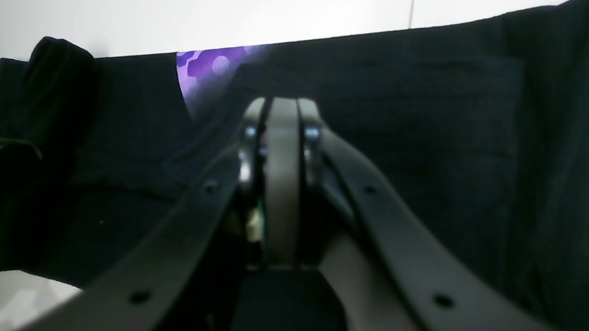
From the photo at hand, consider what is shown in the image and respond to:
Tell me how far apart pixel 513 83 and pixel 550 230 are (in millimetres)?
73

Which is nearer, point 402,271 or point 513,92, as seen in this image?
point 402,271

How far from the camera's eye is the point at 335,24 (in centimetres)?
24.7

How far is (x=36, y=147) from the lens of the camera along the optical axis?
0.933 feet

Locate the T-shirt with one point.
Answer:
[437,120]

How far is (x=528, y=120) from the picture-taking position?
19.0cm

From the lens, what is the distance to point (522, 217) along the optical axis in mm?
183

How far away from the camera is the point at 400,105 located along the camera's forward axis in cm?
19.8

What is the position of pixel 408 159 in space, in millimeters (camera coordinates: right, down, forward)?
(57, -3, 192)

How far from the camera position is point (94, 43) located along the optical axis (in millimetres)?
342

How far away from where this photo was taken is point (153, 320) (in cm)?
5.4

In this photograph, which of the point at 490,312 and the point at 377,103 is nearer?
the point at 490,312

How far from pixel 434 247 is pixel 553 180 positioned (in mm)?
148

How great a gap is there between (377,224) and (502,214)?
139 millimetres

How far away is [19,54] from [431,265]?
462mm

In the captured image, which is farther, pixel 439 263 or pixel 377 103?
pixel 377 103

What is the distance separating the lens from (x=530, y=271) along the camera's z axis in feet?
0.583

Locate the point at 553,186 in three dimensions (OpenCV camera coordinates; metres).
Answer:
(0.121, 0.010, 0.181)
